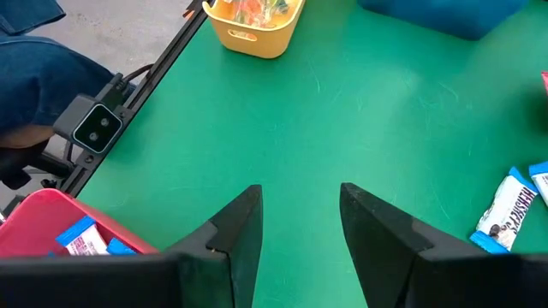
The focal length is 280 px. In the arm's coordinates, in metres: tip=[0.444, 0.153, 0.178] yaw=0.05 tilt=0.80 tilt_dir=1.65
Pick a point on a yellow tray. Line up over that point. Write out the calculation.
Yellow tray: at (256, 25)
Where the gripper would land: (288, 249)
Gap right in the picture ≈ -0.033 m
Gap up in the picture ≈ 0.237 m
Picture right, in the arm's axes = (cos(yaw), sin(yaw)) = (cos(0.05), sin(0.05)) = (0.999, 0.050)
Picture up, in the arm's axes = (-sin(yaw), cos(yaw)) = (-0.050, 0.999)
Move = gap right × picture right + gap up × picture up = -0.033 × (0.999, 0.050) + 0.237 × (-0.050, 0.999) = (-0.045, 0.235) m
Target = tip + move = (0.444, 0.153) + (-0.045, 0.235) = (0.399, 0.388) m
Distance to move = √((-0.045)² + 0.235²) = 0.239 m
Lined up already (within 0.02 m)? 0.239 ≥ 0.02, so no
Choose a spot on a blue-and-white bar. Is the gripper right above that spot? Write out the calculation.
Blue-and-white bar: at (506, 209)
Where the gripper would land: (288, 249)
Gap right in the picture ≈ 0.209 m
Gap up in the picture ≈ 0.034 m
Picture right, in the arm's axes = (cos(yaw), sin(yaw)) = (cos(0.05), sin(0.05)) = (0.999, 0.050)
Picture up, in the arm's axes = (-sin(yaw), cos(yaw)) = (-0.050, 0.999)
Move = gap right × picture right + gap up × picture up = 0.209 × (0.999, 0.050) + 0.034 × (-0.050, 0.999) = (0.207, 0.044) m
Target = tip + move = (0.444, 0.153) + (0.207, 0.044) = (0.651, 0.197) m
Distance to move = √(0.207² + 0.044²) = 0.212 m
Lined up (within 0.02 m)? 0.212 ≥ 0.02, so no
